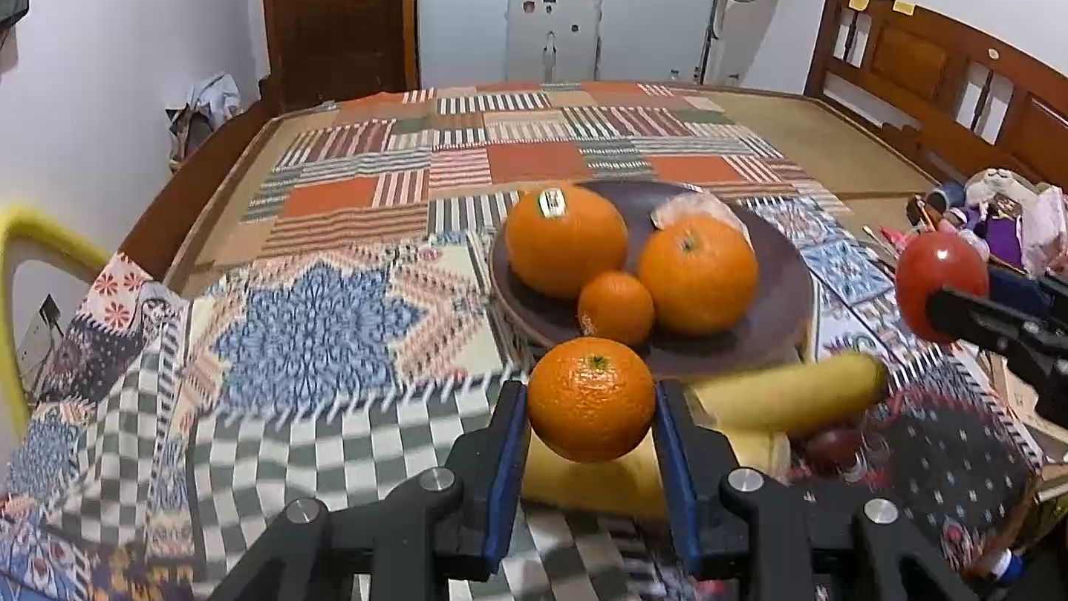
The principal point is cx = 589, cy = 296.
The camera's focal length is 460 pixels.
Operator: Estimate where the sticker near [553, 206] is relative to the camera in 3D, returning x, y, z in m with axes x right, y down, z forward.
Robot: (-0.020, -0.036, 0.225)
